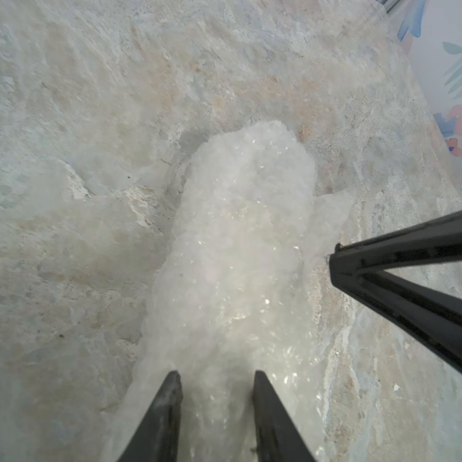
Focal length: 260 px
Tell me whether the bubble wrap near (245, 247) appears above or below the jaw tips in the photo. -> Above
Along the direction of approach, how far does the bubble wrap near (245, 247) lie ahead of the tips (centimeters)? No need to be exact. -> Around 4 cm
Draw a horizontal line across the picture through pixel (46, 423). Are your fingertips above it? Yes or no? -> Yes
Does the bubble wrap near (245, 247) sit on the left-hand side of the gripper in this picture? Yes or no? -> No
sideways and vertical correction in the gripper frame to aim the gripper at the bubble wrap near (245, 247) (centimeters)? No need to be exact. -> Right by 1 cm, then up by 3 cm
